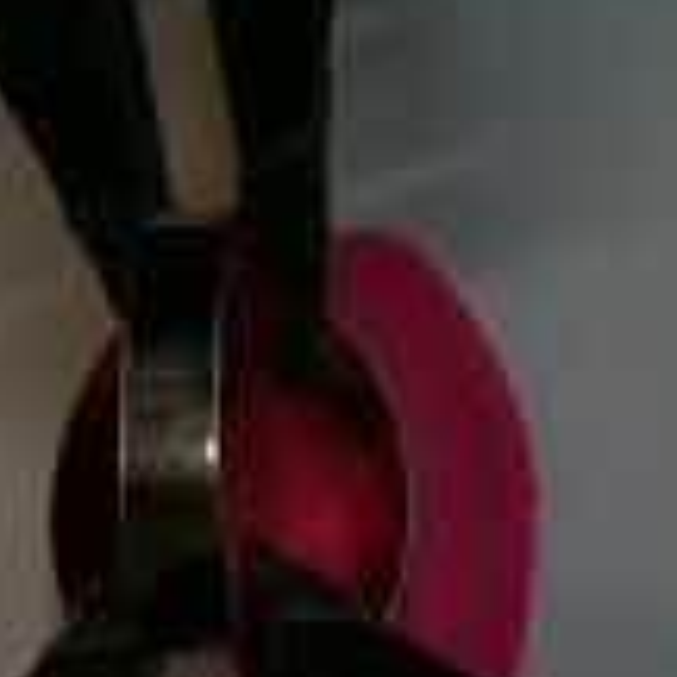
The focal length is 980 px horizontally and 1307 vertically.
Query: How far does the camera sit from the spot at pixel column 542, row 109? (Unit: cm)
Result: 18.5 centimeters
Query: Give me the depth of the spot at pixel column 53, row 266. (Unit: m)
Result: 0.183 meters
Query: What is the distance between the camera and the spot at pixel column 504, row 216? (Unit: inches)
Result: 7.1 inches
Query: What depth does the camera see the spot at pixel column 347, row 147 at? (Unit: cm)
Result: 18.5 centimeters
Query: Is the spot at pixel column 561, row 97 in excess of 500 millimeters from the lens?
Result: no
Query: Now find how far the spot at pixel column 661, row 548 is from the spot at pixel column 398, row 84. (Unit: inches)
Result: 3.0 inches
